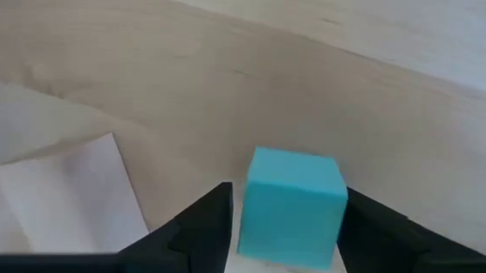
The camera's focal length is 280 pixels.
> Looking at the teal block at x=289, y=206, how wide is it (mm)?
31 mm
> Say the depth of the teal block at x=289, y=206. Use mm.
85 mm
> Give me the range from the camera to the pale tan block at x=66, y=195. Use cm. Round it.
10 cm
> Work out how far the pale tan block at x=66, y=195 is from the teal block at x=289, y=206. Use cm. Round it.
8 cm
